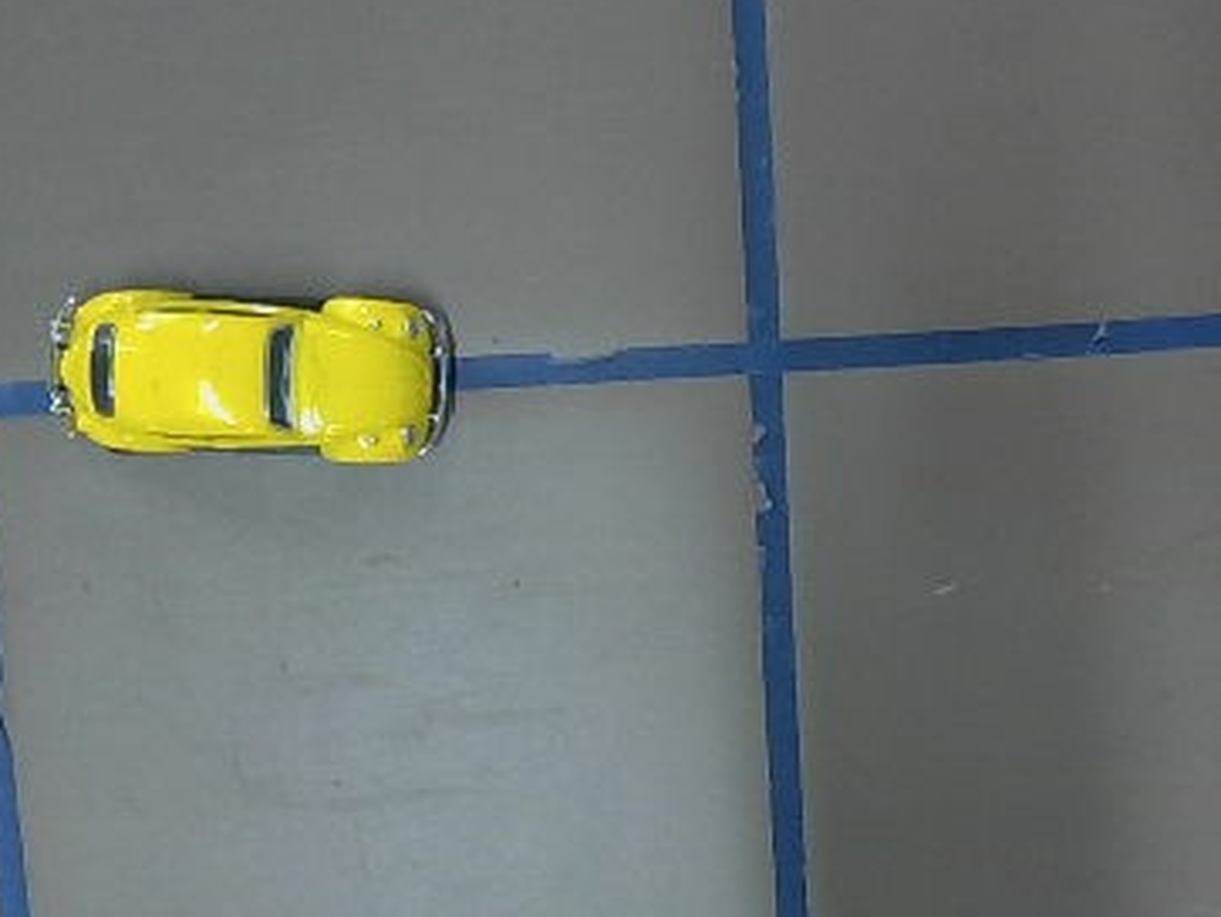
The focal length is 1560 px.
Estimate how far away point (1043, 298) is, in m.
0.474
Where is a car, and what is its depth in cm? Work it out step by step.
Location: (254, 372)
Edges: (51, 367), (449, 384)
Span in pixels = √((449 - 51)² + (384 - 367)²) = 398 px
True span ≈ 11.2 cm
Depth = focal length · true span / span in pixels = 1560 · 11.2 / 398 = 43.9 cm
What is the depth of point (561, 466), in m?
0.478
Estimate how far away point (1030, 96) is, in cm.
46.7
